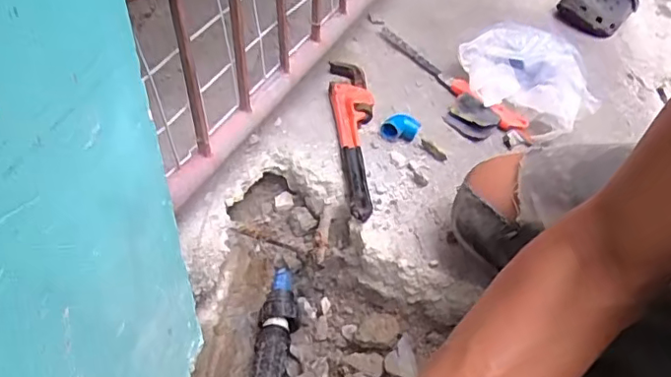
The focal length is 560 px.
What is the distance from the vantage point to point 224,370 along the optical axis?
1.867 feet

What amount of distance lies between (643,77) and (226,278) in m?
0.86

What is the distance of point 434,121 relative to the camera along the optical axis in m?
0.77

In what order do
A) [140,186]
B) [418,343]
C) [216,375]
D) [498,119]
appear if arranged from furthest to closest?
[498,119] → [418,343] → [216,375] → [140,186]

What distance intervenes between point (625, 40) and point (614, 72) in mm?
110

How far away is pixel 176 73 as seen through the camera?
25.13 inches

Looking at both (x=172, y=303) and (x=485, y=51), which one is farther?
(x=485, y=51)

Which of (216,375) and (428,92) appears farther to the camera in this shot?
(428,92)

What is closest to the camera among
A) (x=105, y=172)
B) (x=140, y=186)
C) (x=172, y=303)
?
(x=105, y=172)

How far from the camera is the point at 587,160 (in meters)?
0.51

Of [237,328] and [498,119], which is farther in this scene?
[498,119]

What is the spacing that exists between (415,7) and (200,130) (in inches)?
23.61

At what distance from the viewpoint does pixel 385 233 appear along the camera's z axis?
2.025ft

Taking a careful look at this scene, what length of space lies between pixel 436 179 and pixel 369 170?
0.09m

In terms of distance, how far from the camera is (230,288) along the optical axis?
0.59 m

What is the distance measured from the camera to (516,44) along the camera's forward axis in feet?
2.70

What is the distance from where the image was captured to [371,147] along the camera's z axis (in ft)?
2.29

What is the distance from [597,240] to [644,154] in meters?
0.06

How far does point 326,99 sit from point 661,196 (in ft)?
1.60

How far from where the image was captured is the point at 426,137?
0.73m

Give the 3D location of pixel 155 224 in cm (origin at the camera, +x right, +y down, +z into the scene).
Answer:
(-10.5, 2.1, 33.1)

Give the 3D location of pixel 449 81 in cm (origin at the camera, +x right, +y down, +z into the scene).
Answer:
(17.1, -16.0, 83.4)

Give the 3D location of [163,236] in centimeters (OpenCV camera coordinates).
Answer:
(-10.5, 3.0, 34.6)
